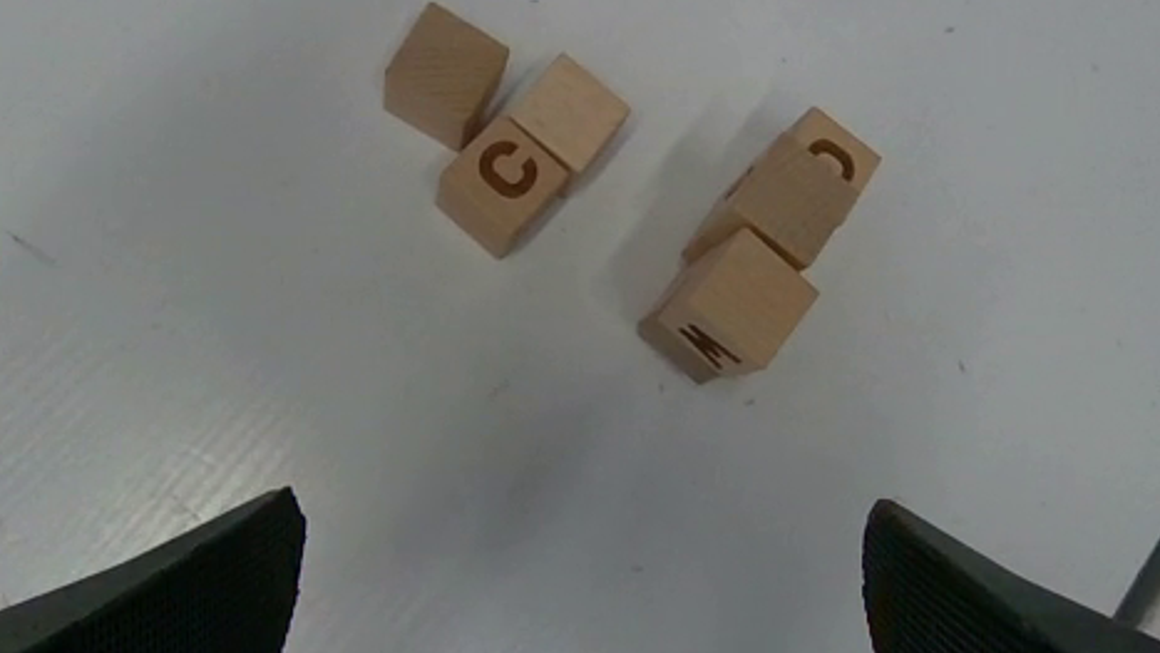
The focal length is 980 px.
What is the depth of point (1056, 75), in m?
0.398
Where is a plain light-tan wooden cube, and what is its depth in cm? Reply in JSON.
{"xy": [572, 110], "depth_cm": 31.7}
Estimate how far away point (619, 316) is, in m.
0.344
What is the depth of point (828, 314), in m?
0.363
